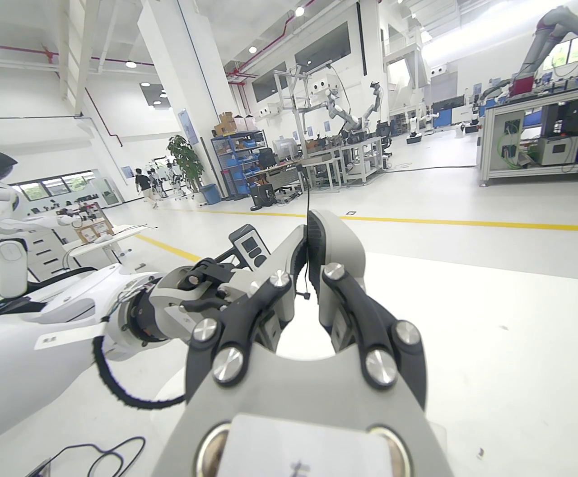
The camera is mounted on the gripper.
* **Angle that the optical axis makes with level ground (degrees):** 25°
